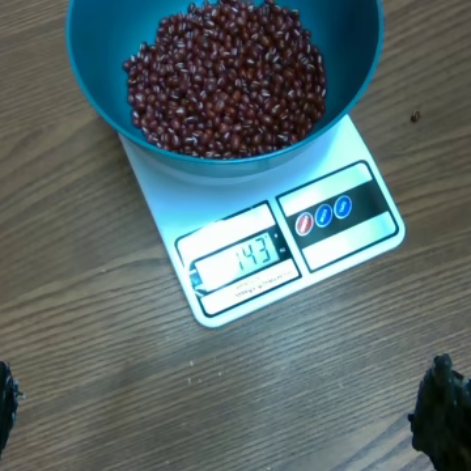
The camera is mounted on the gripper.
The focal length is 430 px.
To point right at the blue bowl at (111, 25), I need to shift 7 cm left and 7 cm up.
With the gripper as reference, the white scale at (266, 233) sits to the right.
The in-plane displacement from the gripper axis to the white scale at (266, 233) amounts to 3 cm right and 5 cm down.
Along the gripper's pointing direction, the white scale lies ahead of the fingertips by 18 cm.
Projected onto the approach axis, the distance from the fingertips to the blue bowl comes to 22 cm.
